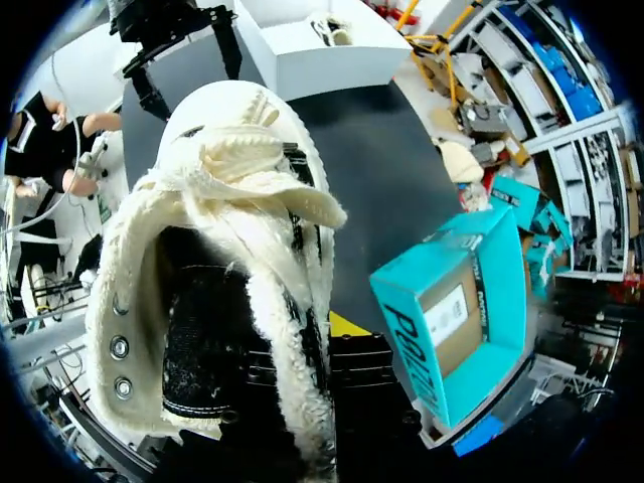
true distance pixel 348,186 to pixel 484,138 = 59.2 inches
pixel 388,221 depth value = 15.8 inches
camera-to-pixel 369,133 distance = 15.8 inches
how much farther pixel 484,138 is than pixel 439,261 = 32.8 inches
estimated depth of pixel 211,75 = 13.5 inches
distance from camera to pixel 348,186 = 15.3 inches
